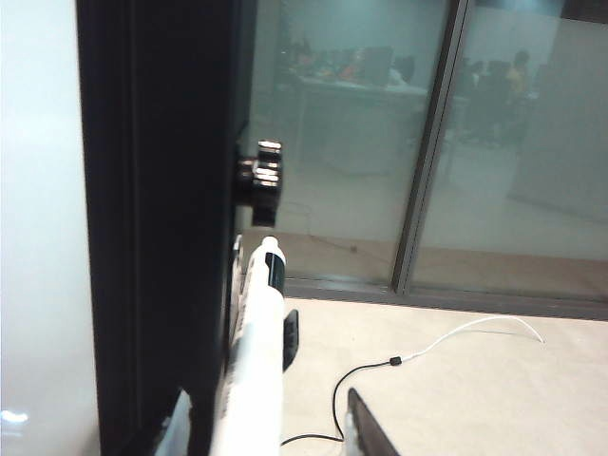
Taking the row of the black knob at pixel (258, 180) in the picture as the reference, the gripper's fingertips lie below it.
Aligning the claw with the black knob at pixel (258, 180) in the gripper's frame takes 4 millimeters to the left and 38 millimeters up.
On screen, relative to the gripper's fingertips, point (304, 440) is lower.
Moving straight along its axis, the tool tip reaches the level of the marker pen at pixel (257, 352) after 18 millimeters.
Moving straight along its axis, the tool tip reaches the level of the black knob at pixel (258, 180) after 30 millimeters.
